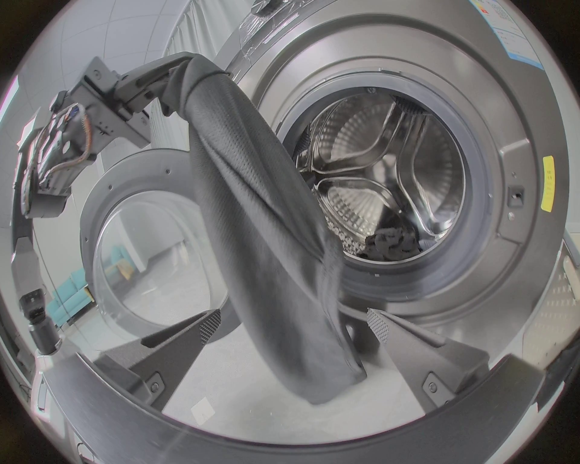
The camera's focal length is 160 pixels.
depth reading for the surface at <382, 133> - 33.9 cm
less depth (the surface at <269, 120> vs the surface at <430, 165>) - the surface at <269, 120>
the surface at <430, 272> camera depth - 16.9 cm
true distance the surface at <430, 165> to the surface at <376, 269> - 30.8 cm
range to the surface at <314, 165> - 53.6 cm
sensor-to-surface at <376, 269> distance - 28.5 cm
